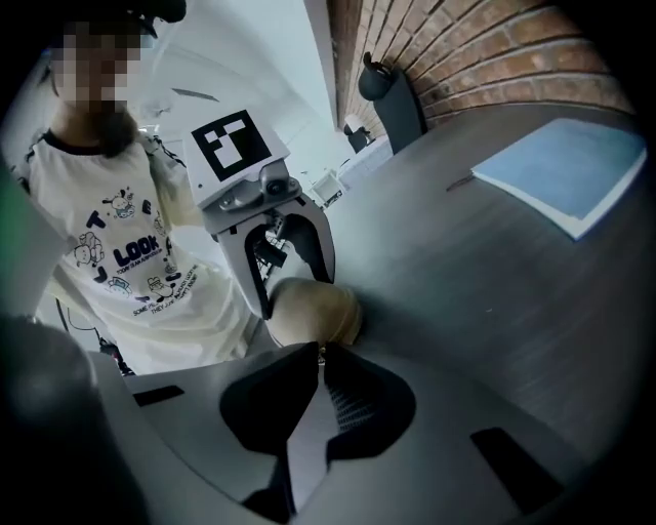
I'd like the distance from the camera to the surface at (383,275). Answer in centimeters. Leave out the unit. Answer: 15.7
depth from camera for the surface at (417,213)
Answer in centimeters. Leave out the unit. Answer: 17.6
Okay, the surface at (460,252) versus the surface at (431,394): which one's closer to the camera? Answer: surface at (431,394)
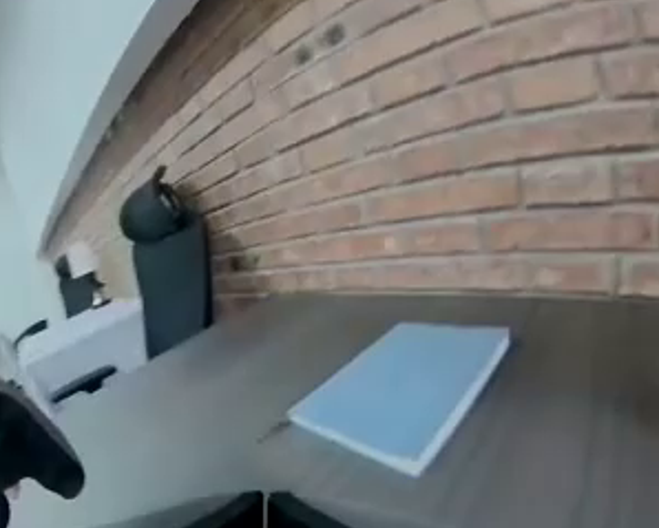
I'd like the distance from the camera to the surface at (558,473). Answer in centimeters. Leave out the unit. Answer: 17.8
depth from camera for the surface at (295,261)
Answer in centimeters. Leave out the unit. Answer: 73.5
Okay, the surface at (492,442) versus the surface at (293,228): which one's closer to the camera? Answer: surface at (492,442)
